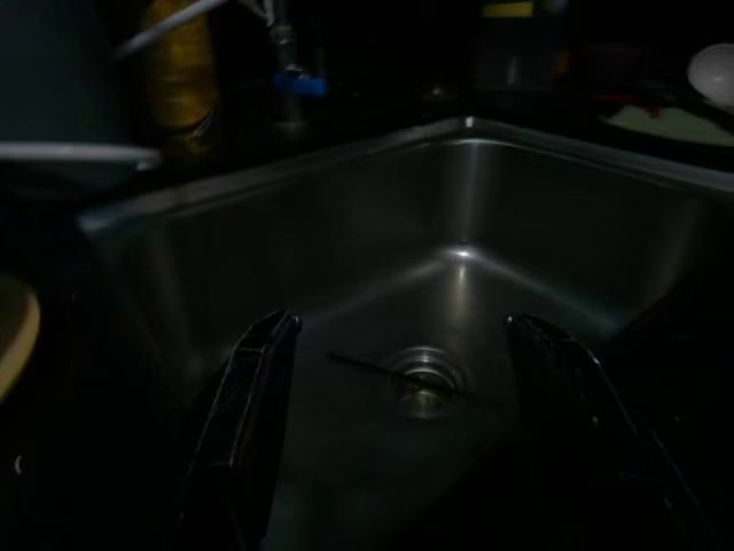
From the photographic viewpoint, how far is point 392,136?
58.9cm

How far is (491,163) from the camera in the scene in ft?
2.048

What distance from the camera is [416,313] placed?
0.609 metres

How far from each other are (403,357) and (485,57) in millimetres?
472

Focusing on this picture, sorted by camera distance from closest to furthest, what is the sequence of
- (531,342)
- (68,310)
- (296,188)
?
(531,342), (68,310), (296,188)

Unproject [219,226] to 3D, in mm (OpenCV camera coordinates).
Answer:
(-150, -46, 472)

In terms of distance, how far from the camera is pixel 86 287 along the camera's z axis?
279 mm

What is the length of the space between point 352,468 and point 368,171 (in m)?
0.331

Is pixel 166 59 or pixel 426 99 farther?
pixel 426 99

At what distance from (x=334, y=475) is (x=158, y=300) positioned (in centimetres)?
22.4

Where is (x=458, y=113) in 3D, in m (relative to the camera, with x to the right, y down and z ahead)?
(0.125, -0.223, 0.657)

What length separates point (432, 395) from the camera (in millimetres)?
507

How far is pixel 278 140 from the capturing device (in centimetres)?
52.9

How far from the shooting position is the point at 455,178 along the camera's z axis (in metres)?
0.635

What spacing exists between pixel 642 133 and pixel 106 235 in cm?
56.7

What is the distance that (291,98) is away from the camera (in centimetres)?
53.0

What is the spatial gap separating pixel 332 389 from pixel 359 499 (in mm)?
128

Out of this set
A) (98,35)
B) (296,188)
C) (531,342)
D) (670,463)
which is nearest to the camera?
(670,463)

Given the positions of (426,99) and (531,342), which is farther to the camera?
(426,99)

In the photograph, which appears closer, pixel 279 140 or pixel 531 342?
pixel 531 342

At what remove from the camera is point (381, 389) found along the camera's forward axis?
0.513 metres

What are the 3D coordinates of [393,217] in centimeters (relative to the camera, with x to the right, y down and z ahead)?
(3.2, -7.1, 61.2)

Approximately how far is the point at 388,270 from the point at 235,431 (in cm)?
57.3
